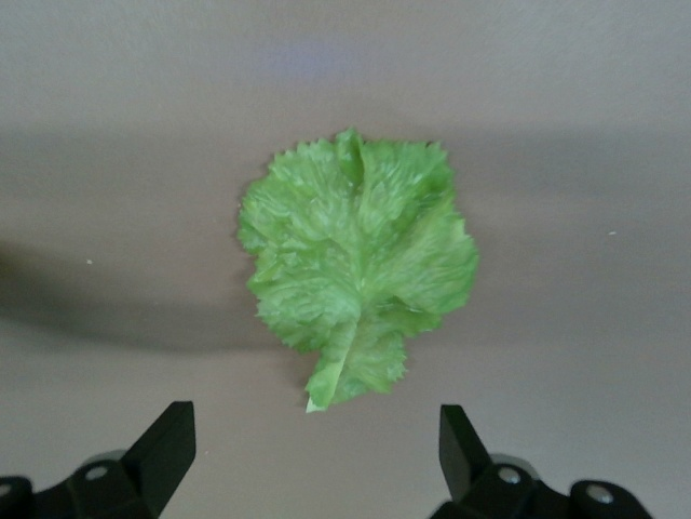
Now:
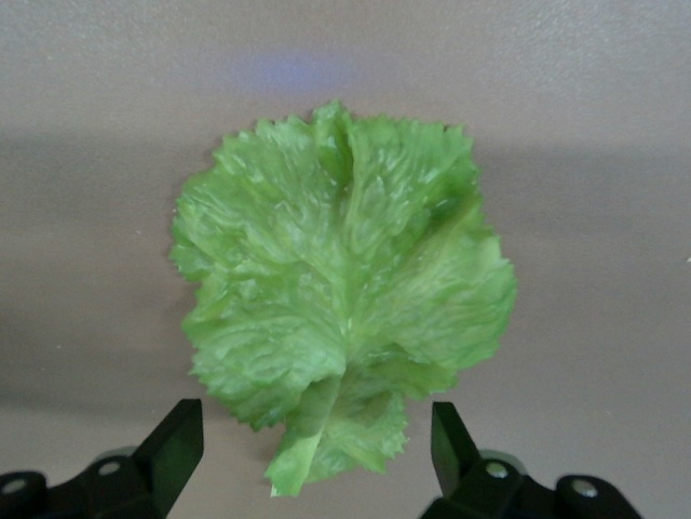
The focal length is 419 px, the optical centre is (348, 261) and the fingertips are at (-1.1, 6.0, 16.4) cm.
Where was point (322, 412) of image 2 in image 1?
[344, 344]
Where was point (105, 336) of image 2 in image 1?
[189, 294]
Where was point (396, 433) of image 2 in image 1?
[398, 363]
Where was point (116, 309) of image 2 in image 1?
[198, 275]
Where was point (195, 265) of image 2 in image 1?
[255, 243]
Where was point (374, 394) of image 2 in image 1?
[381, 334]
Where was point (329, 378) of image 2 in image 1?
[349, 321]
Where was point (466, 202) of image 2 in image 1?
[443, 196]
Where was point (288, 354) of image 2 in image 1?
[321, 302]
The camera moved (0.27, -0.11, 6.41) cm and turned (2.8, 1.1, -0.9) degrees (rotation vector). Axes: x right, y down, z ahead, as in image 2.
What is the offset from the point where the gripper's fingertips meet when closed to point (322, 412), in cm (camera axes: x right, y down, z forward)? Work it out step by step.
Match in image 1: (344, 344)
Lens distortion: small
Without the rotation = (344, 344) rotated by (-2.8, -1.1, 0.9) degrees = (334, 365)
Shift in y = 365 - 412 = -47 px
Pixels from centre = 365 - 261 = 104 px
Depth = (focal length · move down - pixels from centre · move ahead) / shift = (419 · (-0.11) - 104 · 6.41) / (-47) = (-46.09 - 666.64) / (-47) = -712.73 / (-47) = 15.2 cm
Right of the camera = (x - centre x) · depth / focal length = (322 - 348) · 15.2 / 419 = -0.9 cm
Down from the camera = (y - centre y) · depth / focal length = (412 - 261) · 15.2 / 419 = 5.5 cm
From the fingertips = (right, down, depth) - fingertips = (-0.9, 5.5, 15.2) - (-1.1, 6.0, 16.4) = (0.2, -0.5, -1.2) cm
Would closing now pinch that exact spot? yes
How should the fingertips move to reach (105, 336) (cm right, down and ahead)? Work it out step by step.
Match in image 1: (189, 294)
Lens distortion: small
Without the rotation = (189, 294) rotated by (-2.8, -1.1, 0.9) degrees = (178, 312)
Shift in x = 178 - 105 = 73 px
Pixels from centre = 178 - 348 = -170 px
Depth = (focal length · move right - pixels from centre · move ahead) / shift = (419 · 0.27 - (-170) · 6.41) / 73 = (113.13 - (-1089.7)) / 73 = 1202.83 / 73 = 16.5 cm
Right of the camera = (x - centre x) · depth / focal length = (105 - 348) · 16.5 / 419 = -9.6 cm
Down from the camera = (y - centre y) · depth / focal length = (336 - 261) · 16.5 / 419 = 3.0 cm
From the fingertips = (right, down, depth) - fingertips = (-9.6, 3.0, 16.5) - (-1.1, 6.0, 16.4) = (-8.5, -3.0, 0.1) cm
Would closing now pinch that exact spot? no
